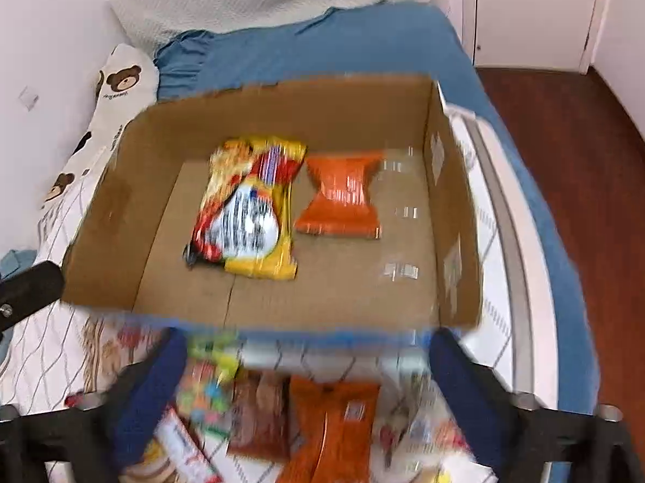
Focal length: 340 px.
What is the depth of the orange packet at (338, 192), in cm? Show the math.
True size ≈ 8.2 cm
Edges: (337, 235), (340, 154)
Size in the image = √((340 − 337)² + (235 − 154)²) = 81 px
Depth = focal length × true size ÷ size in the image = 340 × 8.2 ÷ 81 = 34.4 cm
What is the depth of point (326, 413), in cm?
24.9
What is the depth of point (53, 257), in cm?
43.2
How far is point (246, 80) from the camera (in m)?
1.080
